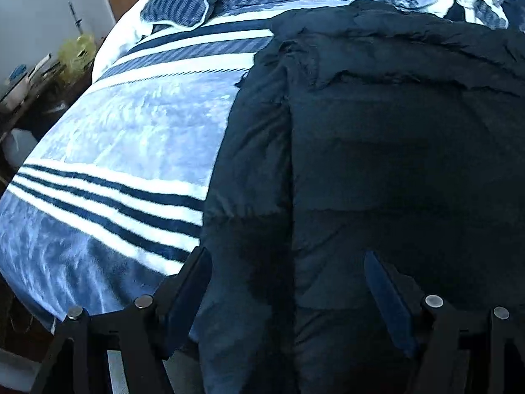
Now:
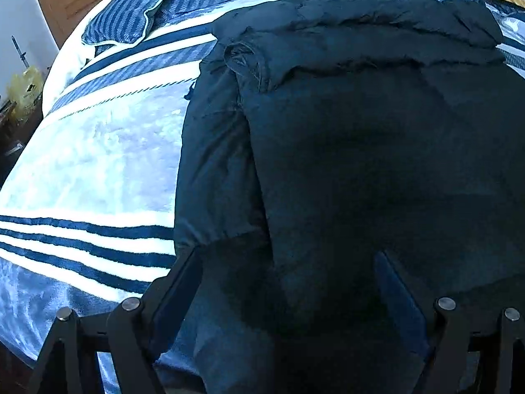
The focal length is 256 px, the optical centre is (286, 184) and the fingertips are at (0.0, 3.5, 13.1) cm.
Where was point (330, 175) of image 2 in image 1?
[360, 174]
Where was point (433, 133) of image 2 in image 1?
[465, 153]
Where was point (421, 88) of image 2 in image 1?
[461, 109]
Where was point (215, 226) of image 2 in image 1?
[244, 202]
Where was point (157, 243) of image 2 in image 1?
[186, 211]
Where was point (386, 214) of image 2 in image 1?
[407, 217]
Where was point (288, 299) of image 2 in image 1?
[299, 281]
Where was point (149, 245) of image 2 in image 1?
[177, 212]
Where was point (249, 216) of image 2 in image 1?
[277, 198]
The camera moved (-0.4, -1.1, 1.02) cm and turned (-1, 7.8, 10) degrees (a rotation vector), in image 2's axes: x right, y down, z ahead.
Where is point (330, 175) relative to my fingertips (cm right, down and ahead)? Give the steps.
In image 1: (360, 174)
Lens distortion: small
Without the rotation = (360, 174) rotated by (1, -7.8, -10) degrees = (321, 161)
Parallax in y = 161 - 175 = -14 px
Pixels from centre = 161 - 184 = -23 px
Depth = (focal length * move down - pixels from centre * move ahead) / parallax = (256 * (-1.1) - (-23) * 1.02) / (-14) = (-281.6 - (-23.46)) / (-14) = -258.14 / (-14) = 18.4 cm
Right of the camera = (x - centre x) * depth / focal length = (330 - 286) * 18.4 / 256 = 3.2 cm
Down from the camera = (y - centre y) * depth / focal length = (175 - 184) * 18.4 / 256 = -0.6 cm
Offset = (right, down, depth) - fingertips = (3.2, -0.6, 18.4) - (0.0, 3.5, 13.1) = (3.2, -4.1, 5.3) cm
Between the fingers? no
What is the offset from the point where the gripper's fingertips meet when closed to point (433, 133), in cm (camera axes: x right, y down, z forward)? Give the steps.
In image 1: (465, 153)
Lens distortion: too large to triangulate
Estimated depth ~ 18.2 cm
Right of the camera ~ 12.1 cm
Down from the camera ~ -4.2 cm
Offset = (right, down, depth) - fingertips = (12.1, -4.2, 18.2) - (0.0, 3.5, 13.1) = (12.1, -7.7, 5.1) cm
Between the fingers? no
